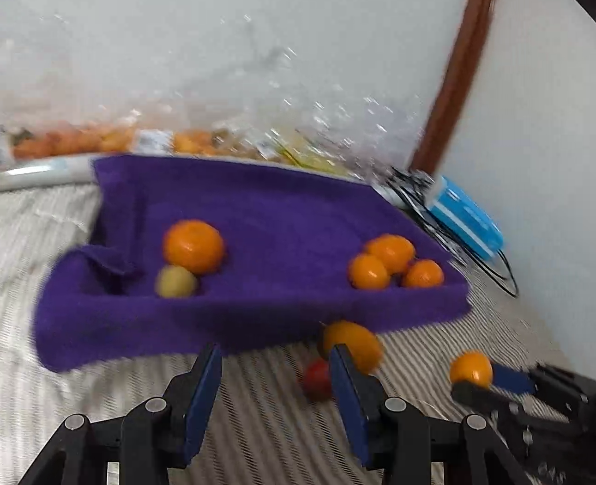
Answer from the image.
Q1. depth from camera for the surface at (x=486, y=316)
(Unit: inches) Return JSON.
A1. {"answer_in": 11.9}

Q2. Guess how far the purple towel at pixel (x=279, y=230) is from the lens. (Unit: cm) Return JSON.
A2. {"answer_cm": 27.9}

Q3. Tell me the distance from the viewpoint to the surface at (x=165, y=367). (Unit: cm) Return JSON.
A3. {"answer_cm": 13.4}

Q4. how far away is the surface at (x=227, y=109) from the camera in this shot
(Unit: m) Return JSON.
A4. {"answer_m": 0.375}

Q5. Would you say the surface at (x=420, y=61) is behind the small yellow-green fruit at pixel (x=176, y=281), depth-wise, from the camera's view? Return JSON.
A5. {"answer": true}

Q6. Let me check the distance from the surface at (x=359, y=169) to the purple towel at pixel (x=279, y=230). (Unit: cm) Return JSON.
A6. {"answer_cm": 18.0}

